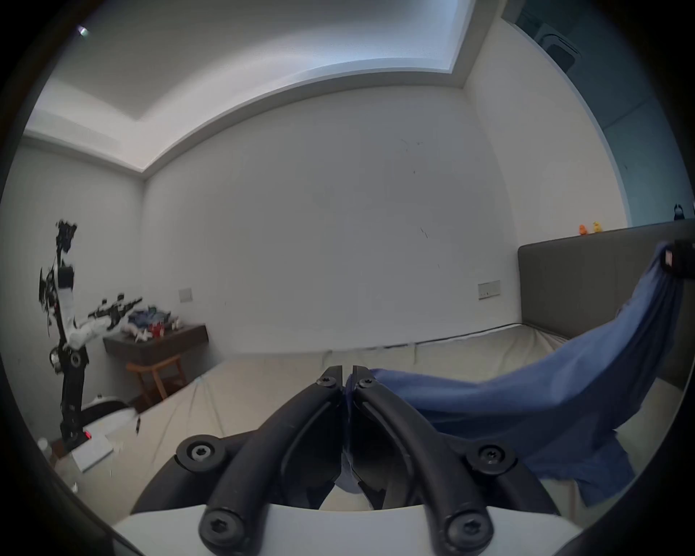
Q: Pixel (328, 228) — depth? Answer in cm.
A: 118.4 centimetres
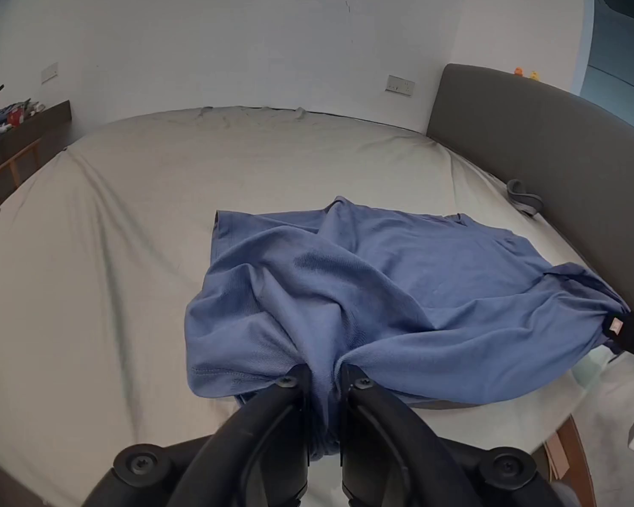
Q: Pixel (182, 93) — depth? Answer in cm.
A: 97.7 centimetres
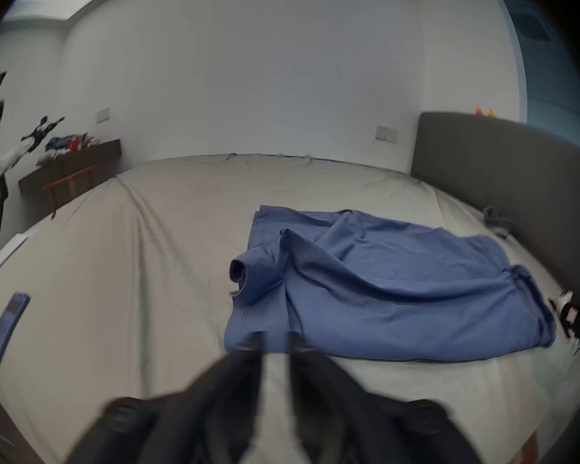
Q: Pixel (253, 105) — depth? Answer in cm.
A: 111.6 centimetres
